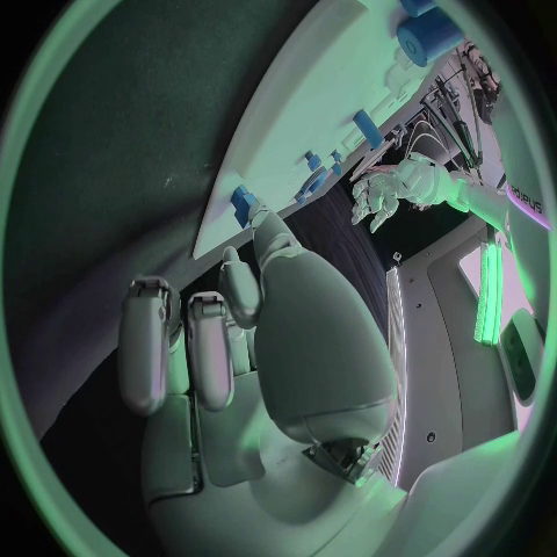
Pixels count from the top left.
Prompt: The spot at pixel (334, 138) — depth?
Response: 0.142 metres

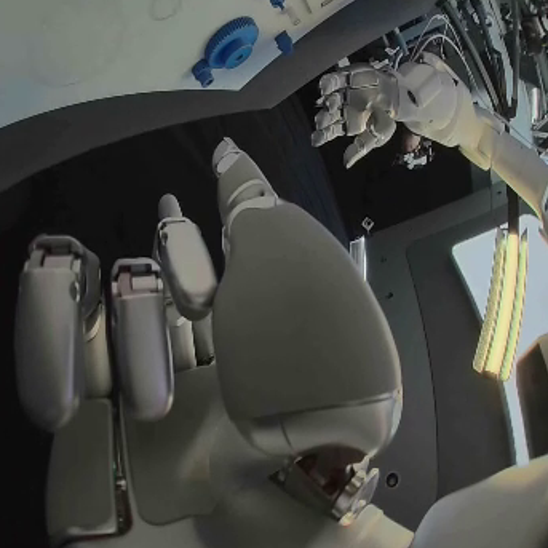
Prompt: The spot at pixel (149, 115) — depth?
Response: 0.215 metres

